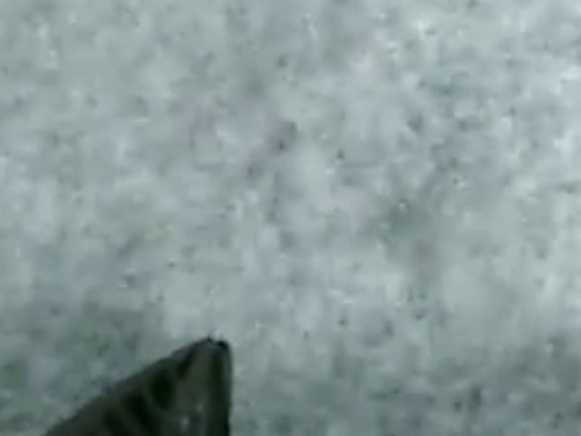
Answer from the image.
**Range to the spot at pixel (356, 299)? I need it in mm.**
137mm

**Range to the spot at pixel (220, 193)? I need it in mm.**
138mm

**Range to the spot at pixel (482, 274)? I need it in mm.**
138mm

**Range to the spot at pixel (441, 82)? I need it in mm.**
140mm

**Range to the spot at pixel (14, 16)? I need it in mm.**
140mm

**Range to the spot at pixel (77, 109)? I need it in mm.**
139mm

